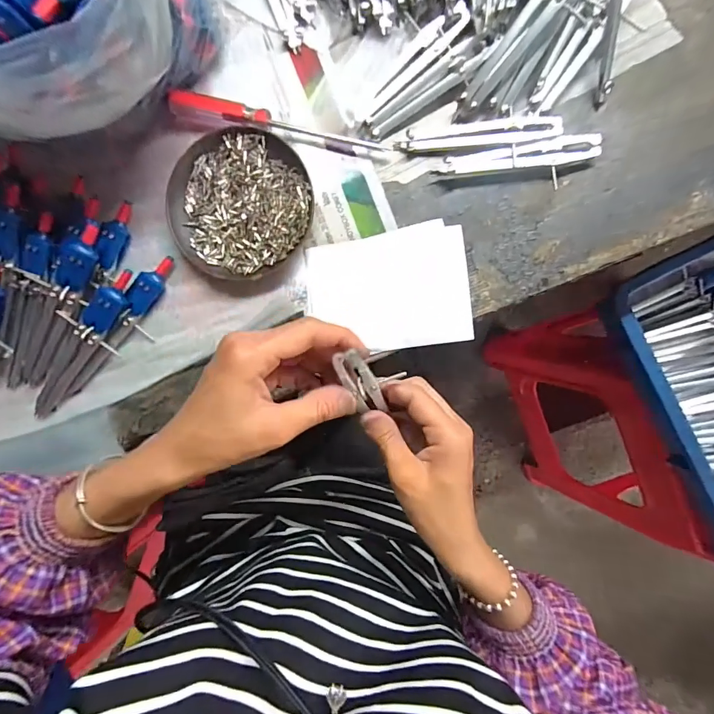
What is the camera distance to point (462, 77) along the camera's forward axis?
0.328 m

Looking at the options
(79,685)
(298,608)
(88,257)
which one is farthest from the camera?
(88,257)

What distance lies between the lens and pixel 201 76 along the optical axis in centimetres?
34.3

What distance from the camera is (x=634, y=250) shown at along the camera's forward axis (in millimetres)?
334

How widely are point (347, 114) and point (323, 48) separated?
0.057 m

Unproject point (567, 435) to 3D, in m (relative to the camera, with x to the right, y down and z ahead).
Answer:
(0.491, 0.186, 0.972)

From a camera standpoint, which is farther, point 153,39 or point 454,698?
point 153,39

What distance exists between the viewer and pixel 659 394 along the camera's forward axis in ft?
1.397

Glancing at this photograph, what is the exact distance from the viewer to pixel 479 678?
0.249 meters

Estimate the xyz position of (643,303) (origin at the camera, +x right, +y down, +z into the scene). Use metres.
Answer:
(0.321, -0.059, 0.473)

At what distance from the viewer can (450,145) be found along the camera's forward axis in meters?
0.340

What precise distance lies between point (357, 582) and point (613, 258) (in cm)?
32.0

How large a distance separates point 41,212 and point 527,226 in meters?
0.387

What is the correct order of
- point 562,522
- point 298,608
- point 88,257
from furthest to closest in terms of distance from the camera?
point 562,522
point 88,257
point 298,608

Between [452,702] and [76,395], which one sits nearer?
[452,702]

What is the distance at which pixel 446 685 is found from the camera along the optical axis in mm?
238

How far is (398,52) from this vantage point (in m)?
0.335

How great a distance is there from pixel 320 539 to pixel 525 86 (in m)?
0.395

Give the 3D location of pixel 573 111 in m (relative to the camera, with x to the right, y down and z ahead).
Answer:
(0.170, -0.192, 0.337)

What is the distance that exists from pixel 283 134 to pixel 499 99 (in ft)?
0.562

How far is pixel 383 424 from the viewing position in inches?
11.33

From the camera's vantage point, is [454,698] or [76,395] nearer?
[454,698]

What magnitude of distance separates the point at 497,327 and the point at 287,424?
782mm
